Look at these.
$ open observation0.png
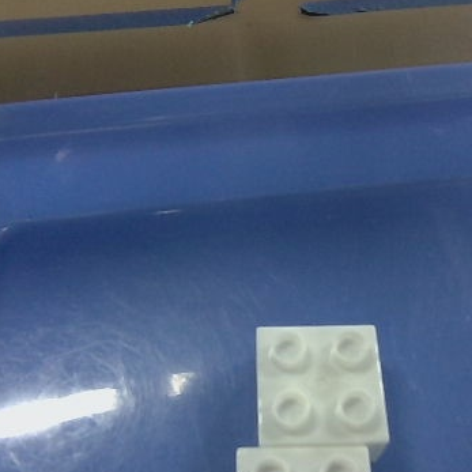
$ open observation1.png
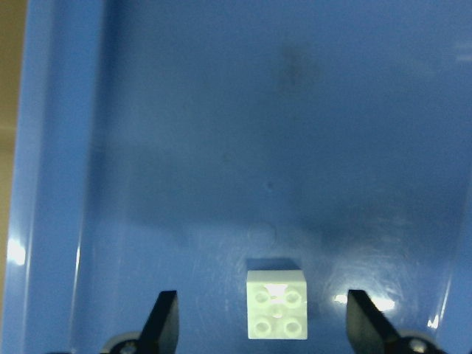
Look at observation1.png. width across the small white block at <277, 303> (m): 0.033
